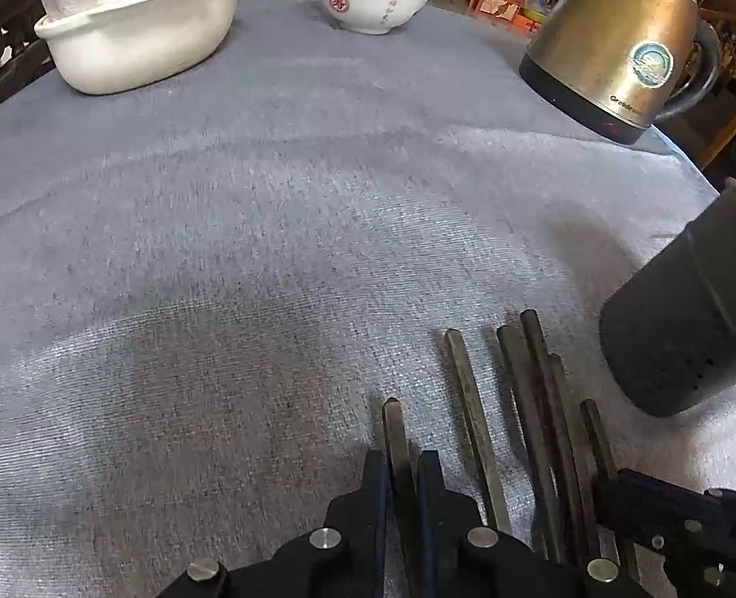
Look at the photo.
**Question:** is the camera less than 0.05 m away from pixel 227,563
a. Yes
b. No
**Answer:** b

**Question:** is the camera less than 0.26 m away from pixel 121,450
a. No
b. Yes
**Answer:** b

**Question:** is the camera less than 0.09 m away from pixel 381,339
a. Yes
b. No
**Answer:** b

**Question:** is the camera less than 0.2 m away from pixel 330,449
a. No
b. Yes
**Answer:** b

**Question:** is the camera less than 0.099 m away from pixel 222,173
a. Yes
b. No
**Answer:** b

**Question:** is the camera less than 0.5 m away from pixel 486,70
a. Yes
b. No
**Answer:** a

